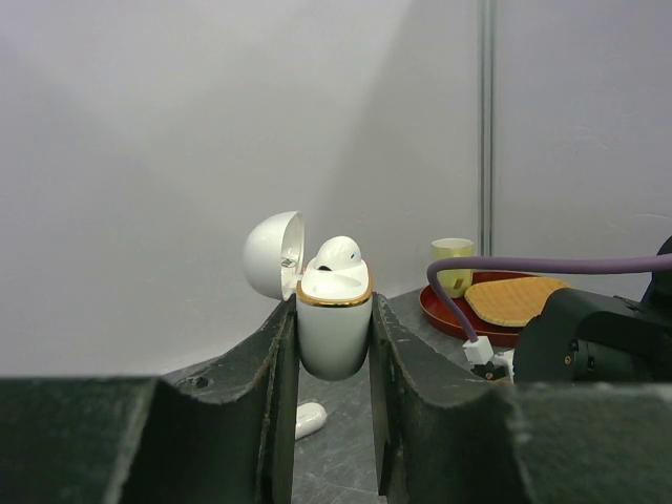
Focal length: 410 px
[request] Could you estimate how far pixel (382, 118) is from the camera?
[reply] Roughly 83.5 centimeters from the viewpoint.
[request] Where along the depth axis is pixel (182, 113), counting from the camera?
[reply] Close to 64.2 centimeters.
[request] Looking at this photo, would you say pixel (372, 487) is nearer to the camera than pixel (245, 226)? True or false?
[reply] True
